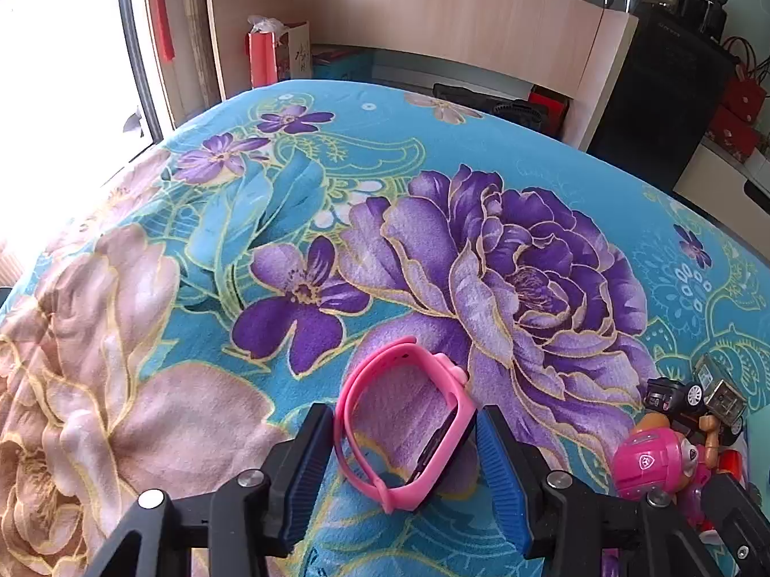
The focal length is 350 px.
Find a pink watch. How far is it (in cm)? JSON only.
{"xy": [450, 379], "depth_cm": 13.8}
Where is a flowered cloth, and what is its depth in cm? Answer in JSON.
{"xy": [310, 225], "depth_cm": 18.8}
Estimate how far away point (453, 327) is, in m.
0.163
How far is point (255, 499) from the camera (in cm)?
6.8
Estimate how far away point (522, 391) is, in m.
0.150
